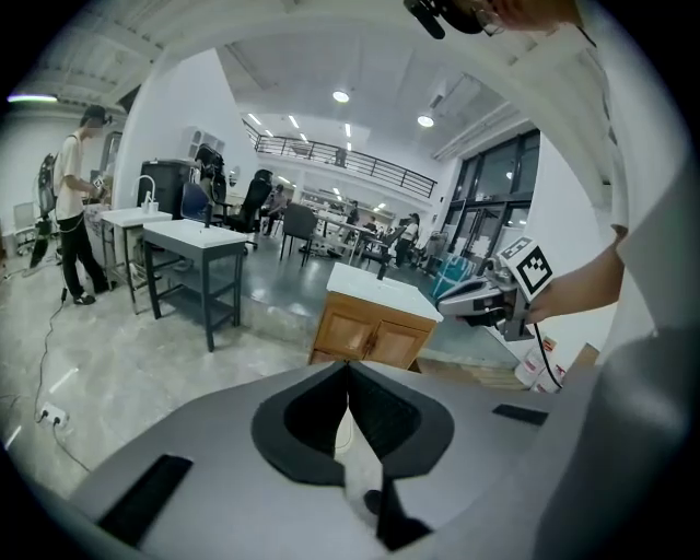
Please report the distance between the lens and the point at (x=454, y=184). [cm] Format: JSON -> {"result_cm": 483.3}
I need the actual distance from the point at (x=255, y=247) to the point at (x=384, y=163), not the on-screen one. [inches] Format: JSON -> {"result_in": 235.3}
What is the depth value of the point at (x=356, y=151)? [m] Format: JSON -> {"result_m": 5.308}
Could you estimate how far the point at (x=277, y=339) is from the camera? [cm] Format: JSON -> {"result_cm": 130.1}
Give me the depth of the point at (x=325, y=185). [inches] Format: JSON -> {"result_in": 232.1}
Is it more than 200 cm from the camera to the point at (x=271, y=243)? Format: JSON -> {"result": true}
